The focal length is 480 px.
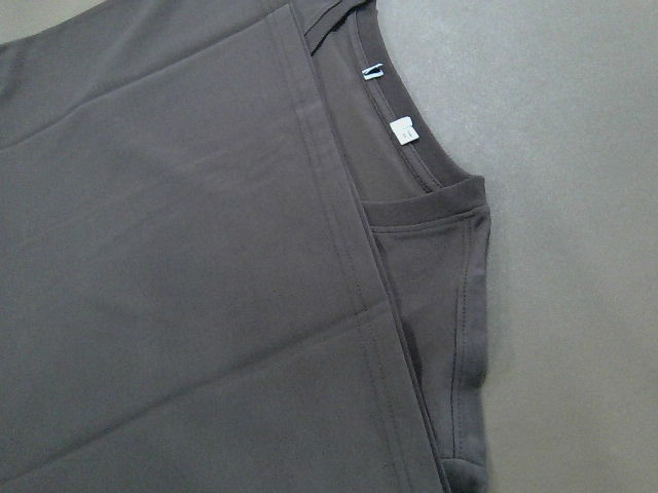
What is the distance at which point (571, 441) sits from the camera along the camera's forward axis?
21.7 centimetres

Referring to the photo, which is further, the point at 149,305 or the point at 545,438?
the point at 149,305

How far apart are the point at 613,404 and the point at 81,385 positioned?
30.5 centimetres

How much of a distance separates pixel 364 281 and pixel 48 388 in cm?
22.4

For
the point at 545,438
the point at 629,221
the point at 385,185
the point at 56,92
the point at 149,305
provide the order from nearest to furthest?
the point at 545,438, the point at 629,221, the point at 385,185, the point at 149,305, the point at 56,92

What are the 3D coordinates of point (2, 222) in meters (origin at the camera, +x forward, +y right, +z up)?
(0.389, -0.269, 0.019)

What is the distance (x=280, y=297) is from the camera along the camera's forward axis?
28.7cm

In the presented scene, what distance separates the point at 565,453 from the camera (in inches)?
8.49

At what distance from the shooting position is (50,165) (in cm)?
39.5

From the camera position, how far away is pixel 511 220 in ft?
0.86

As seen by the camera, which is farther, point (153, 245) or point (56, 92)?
point (56, 92)

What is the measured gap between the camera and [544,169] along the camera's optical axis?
0.27 metres

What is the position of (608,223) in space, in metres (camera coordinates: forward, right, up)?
(0.246, 0.144, 0.011)

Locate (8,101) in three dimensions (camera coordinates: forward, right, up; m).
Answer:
(0.448, -0.305, 0.136)

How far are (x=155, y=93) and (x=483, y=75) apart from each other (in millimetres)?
255

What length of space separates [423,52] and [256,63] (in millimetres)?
128

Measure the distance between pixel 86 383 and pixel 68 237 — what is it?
0.12m

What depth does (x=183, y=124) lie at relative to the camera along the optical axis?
1.196 feet

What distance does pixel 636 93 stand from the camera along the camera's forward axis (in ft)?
0.87

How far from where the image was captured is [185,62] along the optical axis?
390mm

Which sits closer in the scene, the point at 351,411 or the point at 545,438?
the point at 545,438

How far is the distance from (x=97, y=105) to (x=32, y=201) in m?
0.10

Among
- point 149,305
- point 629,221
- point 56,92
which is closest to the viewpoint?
point 629,221
